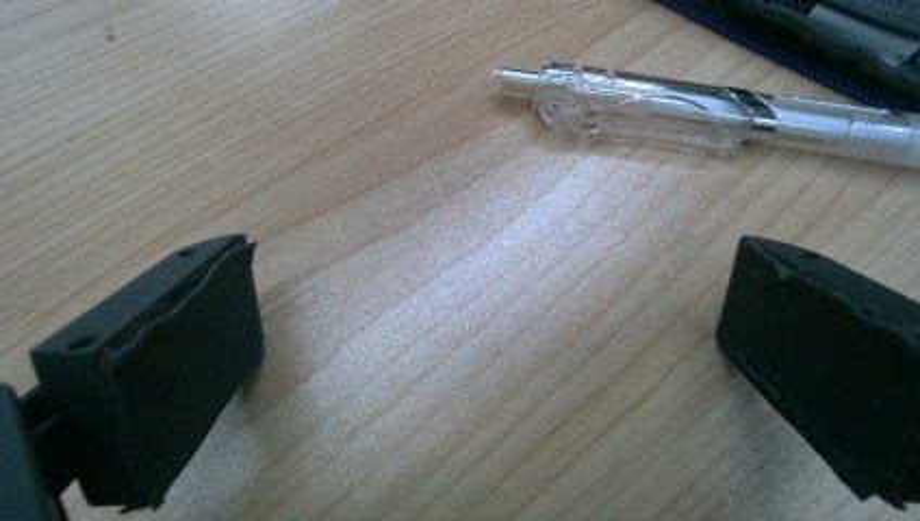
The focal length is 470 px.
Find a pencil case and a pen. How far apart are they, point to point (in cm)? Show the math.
Pencil case: at (845, 40), depth: about 12.1 cm
Pen: at (602, 103), depth: about 11.2 cm
Difference across the image: about 6.8 cm
Depth difference = 12.1 - 11.2 = 0.9 cm
Distance = sqrt(difference across the image^2 + depth difference^2) = sqrt(6.8^2 + 0.9^2) = 6.9 cm
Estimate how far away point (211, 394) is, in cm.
7.1
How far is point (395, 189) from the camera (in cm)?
11.1
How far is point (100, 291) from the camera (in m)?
0.100
